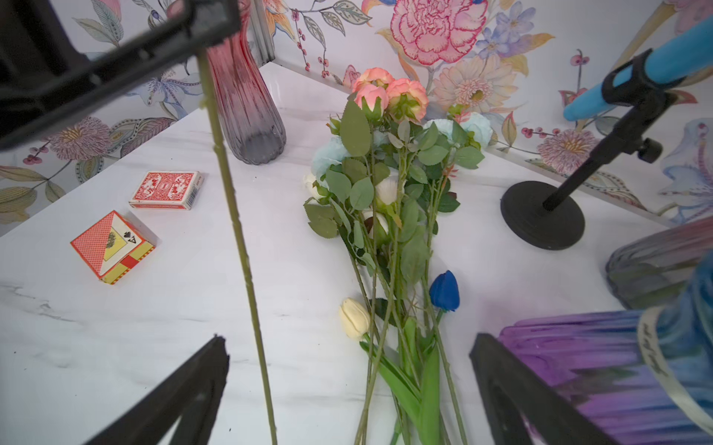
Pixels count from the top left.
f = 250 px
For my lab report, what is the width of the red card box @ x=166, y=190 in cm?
Around 7 centimeters

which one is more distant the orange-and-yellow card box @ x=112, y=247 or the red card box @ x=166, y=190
The red card box

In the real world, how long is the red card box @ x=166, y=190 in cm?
Around 10 centimeters

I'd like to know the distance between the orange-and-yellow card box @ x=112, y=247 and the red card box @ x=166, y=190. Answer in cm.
Around 11 centimeters

